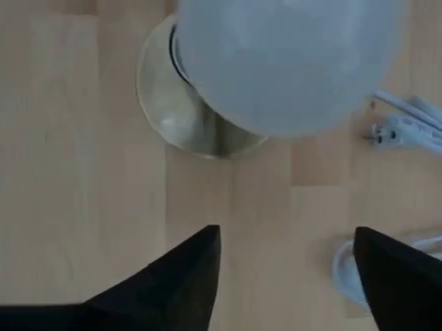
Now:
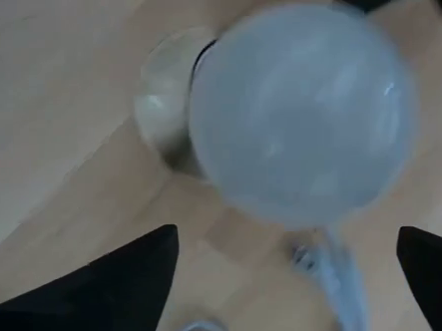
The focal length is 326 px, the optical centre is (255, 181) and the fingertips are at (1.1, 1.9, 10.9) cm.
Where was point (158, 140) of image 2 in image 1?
[198, 145]
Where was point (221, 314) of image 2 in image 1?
[354, 226]
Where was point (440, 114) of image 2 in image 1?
out of view
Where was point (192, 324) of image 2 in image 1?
[338, 250]
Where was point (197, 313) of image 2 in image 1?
[336, 239]
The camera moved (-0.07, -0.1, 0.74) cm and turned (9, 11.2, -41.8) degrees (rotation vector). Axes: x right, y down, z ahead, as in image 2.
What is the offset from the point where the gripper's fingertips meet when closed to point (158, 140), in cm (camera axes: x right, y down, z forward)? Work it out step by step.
In image 1: (198, 145)
Lens distortion: small
Without the rotation = (198, 145) rotated by (-9, -11.2, 41.8) degrees = (159, 139)
Disparity in x = 159 - 158 = 1 px, too small to triangulate
Depth ≈ 20.6 cm
Right of the camera = (x - centre x) × depth / focal length = (158 - 255) × 20.6 / 326 = -6.1 cm
Down from the camera = (y - centre y) × depth / focal length = (140 - 181) × 20.6 / 326 = -2.6 cm
From the fingertips = (right, down, depth) - fingertips = (-6.1, -2.6, 20.6) - (1.1, 1.9, 10.9) = (-7.2, -4.5, 9.7) cm
If I closed now, would that point be between the fingertips? no
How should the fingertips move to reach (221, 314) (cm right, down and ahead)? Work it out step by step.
In image 1: (354, 226)
Lens distortion: small
Without the rotation = (354, 226) rotated by (-9, -11.2, 41.8) degrees = (222, 308)
Disparity in y = 308 - 314 = -6 px, too small to triangulate
Depth ≈ 22.5 cm
Right of the camera = (x - centre x) × depth / focal length = (221 - 255) × 22.5 / 326 = -2.3 cm
Down from the camera = (y - centre y) × depth / focal length = (314 - 181) × 22.5 / 326 = 9.2 cm
From the fingertips = (right, down, depth) - fingertips = (-2.3, 9.2, 22.5) - (1.1, 1.9, 10.9) = (-3.4, 7.3, 11.6) cm
If I closed now, would that point be between the fingertips? no
